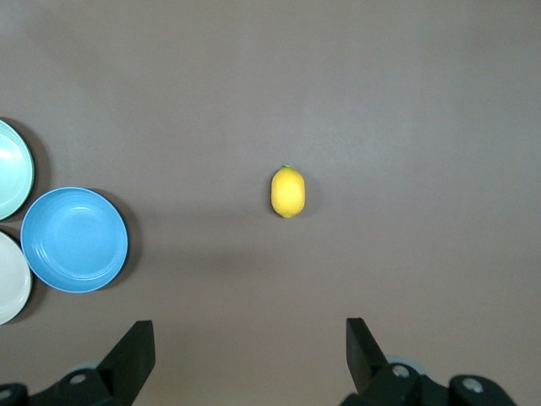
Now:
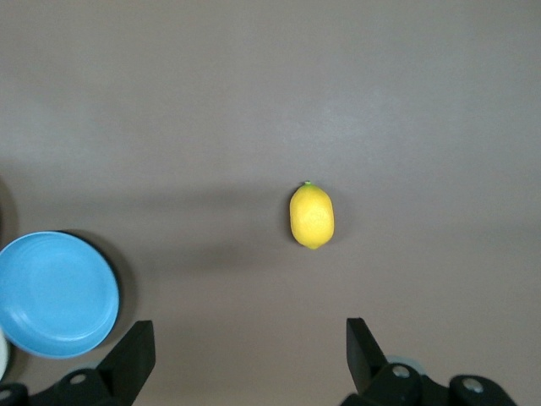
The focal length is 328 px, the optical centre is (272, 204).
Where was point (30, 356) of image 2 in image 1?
[48, 288]
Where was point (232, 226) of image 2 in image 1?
[224, 196]
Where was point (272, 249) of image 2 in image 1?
[255, 218]
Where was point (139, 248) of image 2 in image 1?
[147, 208]
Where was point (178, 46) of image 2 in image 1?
[195, 50]
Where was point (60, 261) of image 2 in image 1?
[82, 213]
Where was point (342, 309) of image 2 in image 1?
[308, 271]
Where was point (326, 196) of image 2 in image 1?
[300, 177]
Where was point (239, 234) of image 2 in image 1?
[230, 203]
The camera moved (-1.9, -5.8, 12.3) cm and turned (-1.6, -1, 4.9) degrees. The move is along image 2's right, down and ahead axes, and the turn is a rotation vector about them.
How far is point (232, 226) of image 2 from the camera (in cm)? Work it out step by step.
Same point in image 1: (224, 196)
Lens distortion: small
Without the rotation = (224, 196) rotated by (1.6, 1, -4.9) degrees = (229, 191)
Shift in y = 191 - 226 = -35 px
Pixels from centre = 191 - 204 = -13 px
Depth = (focal length · move down - pixels from centre · move ahead) / shift = (328 · (-5.8) - (-13) · 12.3) / (-35) = (-1902.4 - (-159.9)) / (-35) = -1742.5 / (-35) = 49.8 cm
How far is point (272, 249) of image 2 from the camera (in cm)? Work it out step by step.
Same point in image 1: (255, 218)
Lens distortion: small
Without the rotation = (255, 218) rotated by (1.6, 1, -4.9) degrees = (262, 210)
Shift in y = 210 - 249 = -39 px
Pixels from centre = 210 - 204 = 6 px
Depth = (focal length · move down - pixels from centre · move ahead) / shift = (328 · (-5.8) - 6 · 12.3) / (-39) = (-1902.4 - 73.8) / (-39) = -1976.2 / (-39) = 50.7 cm
